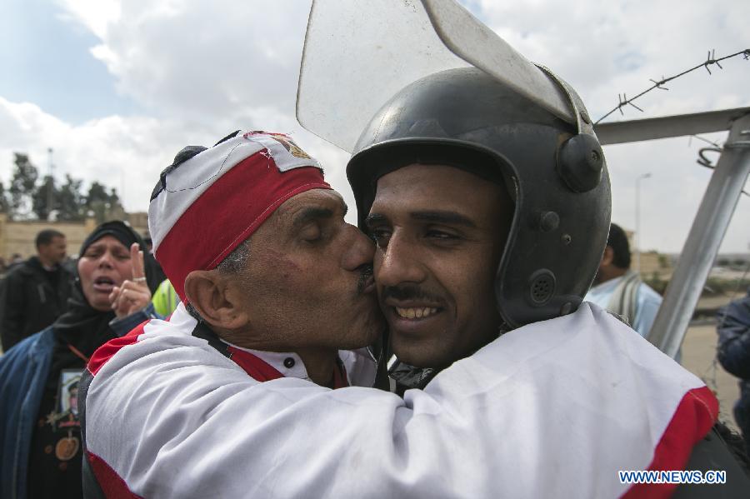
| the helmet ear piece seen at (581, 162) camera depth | 813 mm. |
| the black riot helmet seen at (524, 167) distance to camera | 801 mm. |
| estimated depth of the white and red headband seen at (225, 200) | 850 mm. |
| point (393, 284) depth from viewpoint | 810 mm. |
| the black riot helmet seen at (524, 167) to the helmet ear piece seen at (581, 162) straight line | 69 mm. |
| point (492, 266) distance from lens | 819 mm. |
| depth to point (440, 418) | 652 mm. |
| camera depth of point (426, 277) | 806 mm. |
